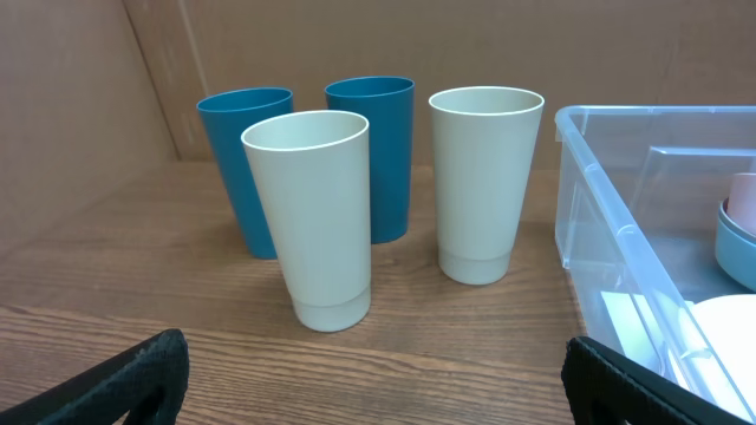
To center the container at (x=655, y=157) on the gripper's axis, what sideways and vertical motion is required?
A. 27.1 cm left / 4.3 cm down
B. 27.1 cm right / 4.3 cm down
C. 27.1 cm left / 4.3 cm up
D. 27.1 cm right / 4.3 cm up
B. 27.1 cm right / 4.3 cm down
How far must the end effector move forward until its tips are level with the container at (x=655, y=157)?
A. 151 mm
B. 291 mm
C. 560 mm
B. 291 mm
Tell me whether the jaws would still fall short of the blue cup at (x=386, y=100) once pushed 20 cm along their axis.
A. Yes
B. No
A. Yes
